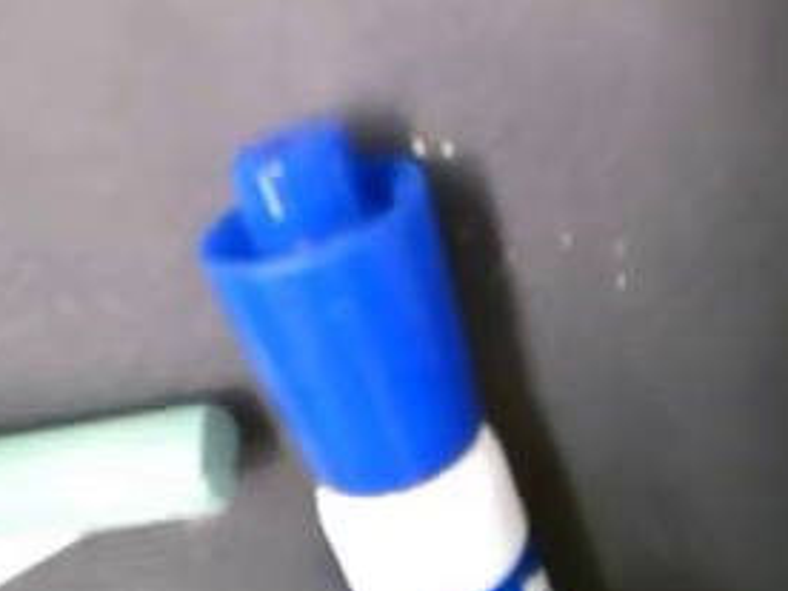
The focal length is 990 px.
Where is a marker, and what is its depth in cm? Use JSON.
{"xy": [329, 261], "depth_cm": 6.8}
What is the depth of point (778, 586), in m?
0.103
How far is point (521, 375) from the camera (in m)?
0.092
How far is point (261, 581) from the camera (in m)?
0.104
